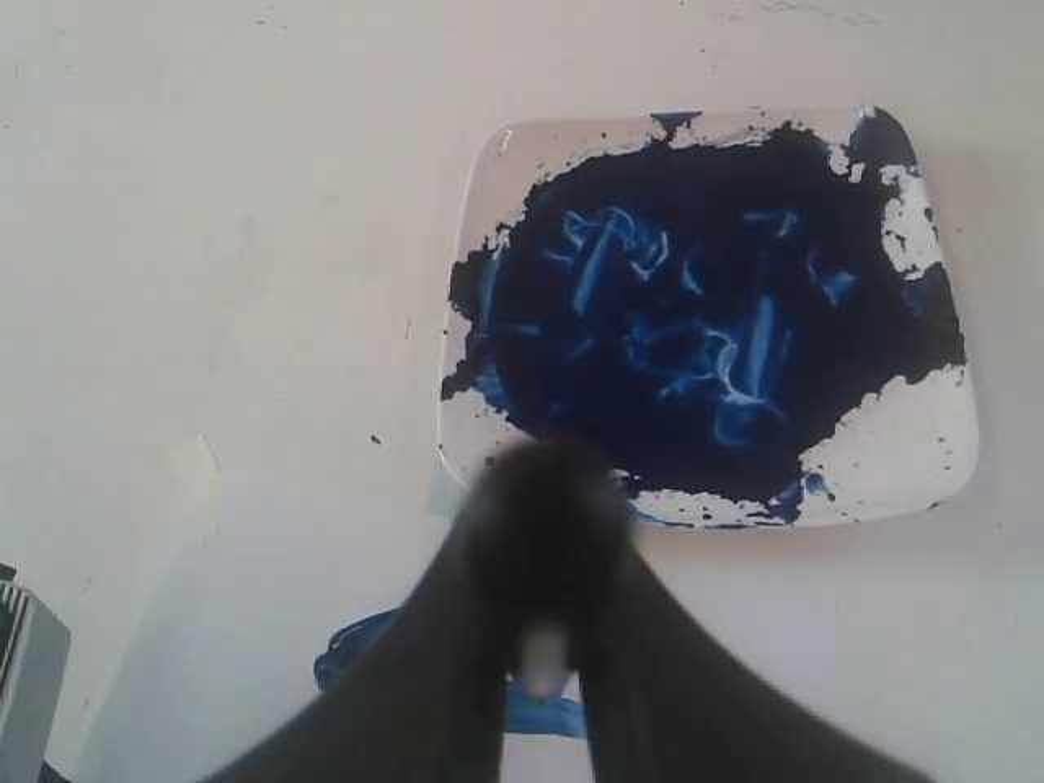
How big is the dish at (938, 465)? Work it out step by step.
True size ≈ 24.5 cm
Edge pixels: (444, 327), (956, 314)
Size in the image = √((956 − 444)² + (327 − 314)²) = 512 px
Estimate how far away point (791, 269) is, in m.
0.414
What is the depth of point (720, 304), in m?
0.411
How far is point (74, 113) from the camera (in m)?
0.563
